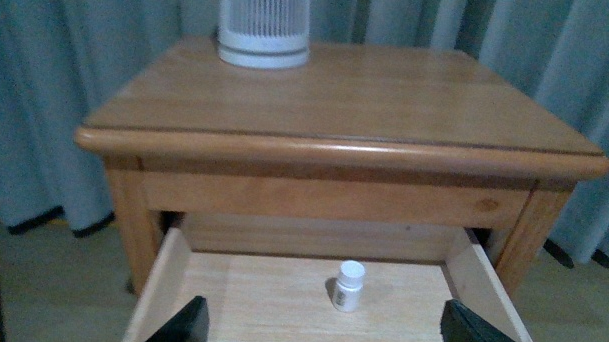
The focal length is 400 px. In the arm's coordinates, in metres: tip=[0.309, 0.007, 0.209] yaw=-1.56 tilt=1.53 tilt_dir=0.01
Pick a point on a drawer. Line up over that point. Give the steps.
Drawer: at (170, 285)
Where the gripper would land: below the image
Error right in the image ≈ -0.118 m
Error up in the image ≈ 0.247 m
Image right, in the arm's axes = (cos(yaw), sin(yaw)) = (cos(-1.56), sin(-1.56)) = (0.011, -1.000)
Image up, in the arm's axes = (-sin(yaw), cos(yaw)) = (1.000, 0.011)
Move = error right × image right + error up × image up = -0.118 × (0.011, -1.000) + 0.247 × (1.000, 0.011) = (0.246, 0.121) m
Target = tip + move = (0.309, 0.007) + (0.246, 0.121) = (0.555, 0.128) m
Length of the move = √(0.246² + 0.121²) = 0.274 m
Lined up before moving (within 0.02 m)? 0.274 ≥ 0.02, so no
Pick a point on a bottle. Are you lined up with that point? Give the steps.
Bottle: at (348, 285)
Where the gripper would land: below the image
Error right in the image ≈ 0.066 m
Error up in the image ≈ 0.242 m
Image right, in the arm's axes = (cos(yaw), sin(yaw)) = (cos(-1.56), sin(-1.56)) = (0.011, -1.000)
Image up, in the arm's axes = (-sin(yaw), cos(yaw)) = (1.000, 0.011)
Move = error right × image right + error up × image up = 0.066 × (0.011, -1.000) + 0.242 × (1.000, 0.011) = (0.243, -0.063) m
Target = tip + move = (0.309, 0.007) + (0.243, -0.063) = (0.552, -0.056) m
Length of the move = √(0.243² + (-0.063)²) = 0.251 m
Lined up (within 0.02 m)? 0.251 ≥ 0.02, so no
